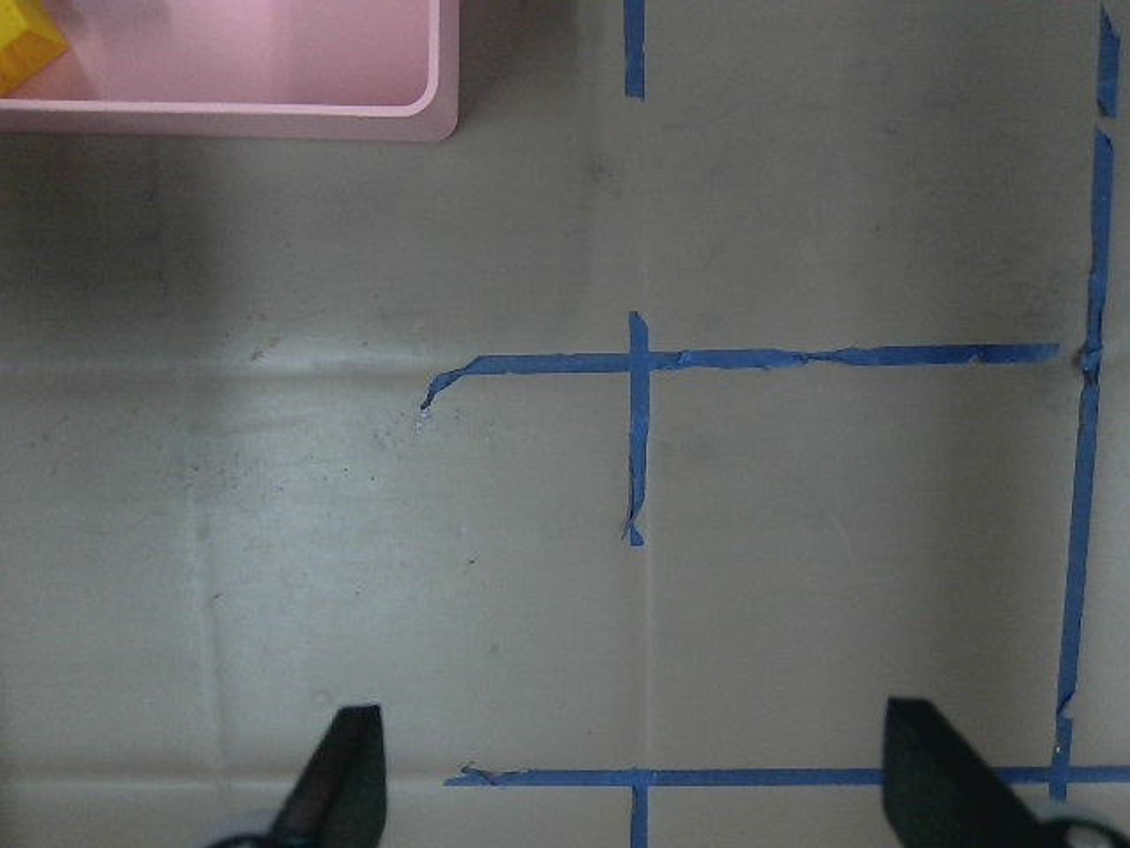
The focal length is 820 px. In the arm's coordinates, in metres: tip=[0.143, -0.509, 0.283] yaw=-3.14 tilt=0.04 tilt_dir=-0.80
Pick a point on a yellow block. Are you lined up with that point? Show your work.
Yellow block: pixel (32, 39)
Going straight down, the gripper lands at: (608, 490)
Error right in the picture ≈ -0.273 m
Error up in the picture ≈ 0.231 m
Picture right, in the arm's axes = (cos(yaw), sin(yaw)) = (cos(-3.14), sin(-3.14)) = (-1.000, -0.002)
Picture up, in the arm's axes = (-sin(yaw), cos(yaw)) = (0.002, -1.000)
Move = error right * picture right + error up * picture up = -0.273 * (-1.000, -0.002) + 0.231 * (0.002, -1.000) = (0.273, -0.230) m
Target = tip + move = (0.143, -0.509) + (0.273, -0.230) = (0.416, -0.739) m
Distance to move = sqrt(0.273^2 + (-0.230)^2) = 0.357 m
Lined up (within 0.02 m)? 0.357 >= 0.02, so no
